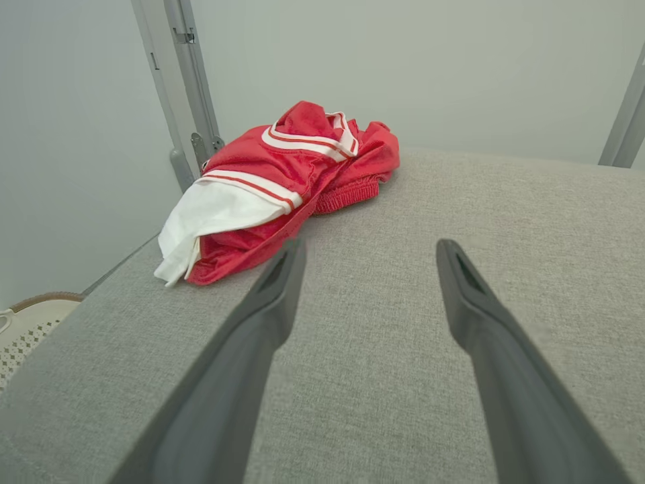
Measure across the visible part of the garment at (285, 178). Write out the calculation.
Physical span: about 25.4 cm
Opposite edges: (161, 251), (380, 123)
Span in pixels = sqrt((380 - 161)^2 + (251 - 123)^2) = 254 px
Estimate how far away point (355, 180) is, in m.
0.327
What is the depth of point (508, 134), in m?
0.735
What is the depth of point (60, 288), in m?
0.596
